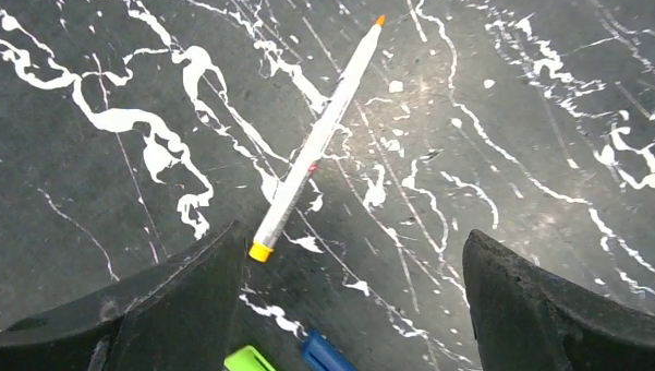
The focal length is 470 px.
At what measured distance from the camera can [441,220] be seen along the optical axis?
0.776 ft

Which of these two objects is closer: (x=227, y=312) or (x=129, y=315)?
(x=129, y=315)

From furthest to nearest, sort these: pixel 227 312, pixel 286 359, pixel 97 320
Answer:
pixel 286 359 → pixel 227 312 → pixel 97 320

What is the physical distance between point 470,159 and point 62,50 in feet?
0.690

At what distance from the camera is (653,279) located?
236 mm

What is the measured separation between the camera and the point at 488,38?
0.239m

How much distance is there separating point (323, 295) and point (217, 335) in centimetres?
11.2

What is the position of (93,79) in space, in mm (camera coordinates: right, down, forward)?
(-115, -52, 238)

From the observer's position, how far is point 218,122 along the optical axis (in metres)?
0.238

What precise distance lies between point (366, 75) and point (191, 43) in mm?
89

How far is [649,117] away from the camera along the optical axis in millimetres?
238

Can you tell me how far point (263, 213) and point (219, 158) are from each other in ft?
0.113

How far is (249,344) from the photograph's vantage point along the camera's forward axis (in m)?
0.235

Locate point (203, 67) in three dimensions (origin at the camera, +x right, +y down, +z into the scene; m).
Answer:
(-0.061, -0.059, 0.239)

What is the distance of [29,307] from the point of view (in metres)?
0.235

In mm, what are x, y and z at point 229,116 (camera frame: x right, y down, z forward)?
(-48, -34, 238)

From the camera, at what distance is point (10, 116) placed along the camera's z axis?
0.780ft

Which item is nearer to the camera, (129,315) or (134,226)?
(129,315)

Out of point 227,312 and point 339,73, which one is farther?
point 339,73

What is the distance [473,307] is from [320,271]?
0.110 metres

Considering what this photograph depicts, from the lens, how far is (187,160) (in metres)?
0.237

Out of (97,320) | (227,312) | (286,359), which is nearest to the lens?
(97,320)

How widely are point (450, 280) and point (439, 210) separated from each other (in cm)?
3.6
